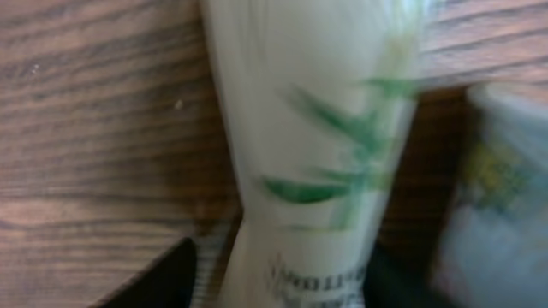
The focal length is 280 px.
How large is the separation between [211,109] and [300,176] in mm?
36

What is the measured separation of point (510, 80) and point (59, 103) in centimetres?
14.3

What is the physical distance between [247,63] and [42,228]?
0.103 m

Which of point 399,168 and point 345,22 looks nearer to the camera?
point 345,22

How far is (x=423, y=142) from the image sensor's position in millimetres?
91

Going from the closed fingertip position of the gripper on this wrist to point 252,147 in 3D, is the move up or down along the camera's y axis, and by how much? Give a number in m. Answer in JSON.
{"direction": "up", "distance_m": 0.036}

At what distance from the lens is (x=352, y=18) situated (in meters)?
0.074

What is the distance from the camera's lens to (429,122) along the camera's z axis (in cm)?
8.9

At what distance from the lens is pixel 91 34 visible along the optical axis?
0.083 metres

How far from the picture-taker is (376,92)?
0.080 metres

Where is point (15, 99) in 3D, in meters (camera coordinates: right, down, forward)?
(-0.085, -0.018, 0.090)

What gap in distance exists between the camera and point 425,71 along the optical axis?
84 millimetres

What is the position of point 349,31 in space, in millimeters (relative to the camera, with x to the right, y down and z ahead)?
(20, -33, 74)

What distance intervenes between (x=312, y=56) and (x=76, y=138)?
8.3 cm

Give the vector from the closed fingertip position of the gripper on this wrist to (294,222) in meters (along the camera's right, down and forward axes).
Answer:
(0.007, -0.014, -0.014)

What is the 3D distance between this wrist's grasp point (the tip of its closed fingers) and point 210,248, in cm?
2.7

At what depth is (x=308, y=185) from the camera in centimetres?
8.1

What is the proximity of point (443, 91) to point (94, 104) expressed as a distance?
0.112 metres

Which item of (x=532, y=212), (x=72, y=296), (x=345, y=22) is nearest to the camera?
(x=345, y=22)

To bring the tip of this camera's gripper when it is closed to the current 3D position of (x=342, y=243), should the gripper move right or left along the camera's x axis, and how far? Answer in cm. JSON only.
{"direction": "right", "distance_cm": 2.1}

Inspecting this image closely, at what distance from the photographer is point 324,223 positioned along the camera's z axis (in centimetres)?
8.2

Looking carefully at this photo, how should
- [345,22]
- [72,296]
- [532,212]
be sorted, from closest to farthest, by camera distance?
[345,22] < [532,212] < [72,296]

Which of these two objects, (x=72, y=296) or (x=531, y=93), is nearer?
(x=531, y=93)

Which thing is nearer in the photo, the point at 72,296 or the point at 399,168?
the point at 399,168

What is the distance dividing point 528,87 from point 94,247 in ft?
0.531

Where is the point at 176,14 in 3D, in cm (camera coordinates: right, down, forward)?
(-2.9, -4.1, 8.1)

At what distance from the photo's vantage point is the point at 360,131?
0.267ft
